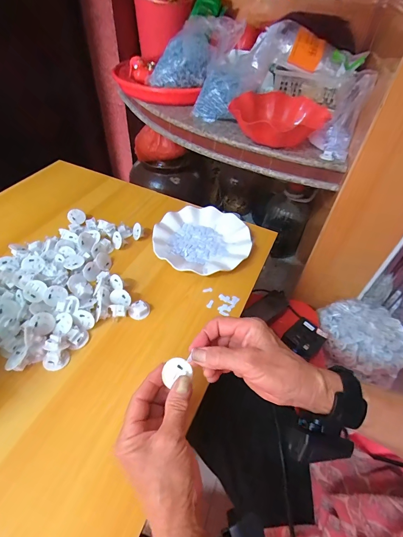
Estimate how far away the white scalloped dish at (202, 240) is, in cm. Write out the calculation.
Endpoints: (152, 240), (252, 241)
True size: about 19.3 cm
Size in the image = sqrt((252 - 152)^2 + (241 - 240)^2) = 100 px
Focal length: about 290 px
Distance = focal length * true size / size in the image = 290 * 19.3 / 100 = 56.0 cm
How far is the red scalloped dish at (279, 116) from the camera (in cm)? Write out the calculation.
Endpoints: (229, 112), (331, 112)
True size: about 24.4 cm
Size in the image = 331 - 229 = 102 px
Distance = focal length * true size / size in the image = 290 * 24.4 / 102 = 69.4 cm
